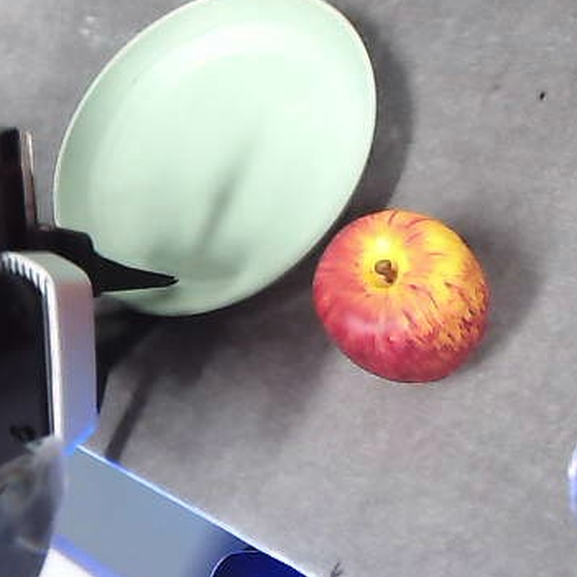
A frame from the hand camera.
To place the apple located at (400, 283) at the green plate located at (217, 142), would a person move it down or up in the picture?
up
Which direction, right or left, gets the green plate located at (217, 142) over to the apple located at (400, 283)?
right
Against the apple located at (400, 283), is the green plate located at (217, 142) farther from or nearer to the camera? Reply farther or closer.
farther
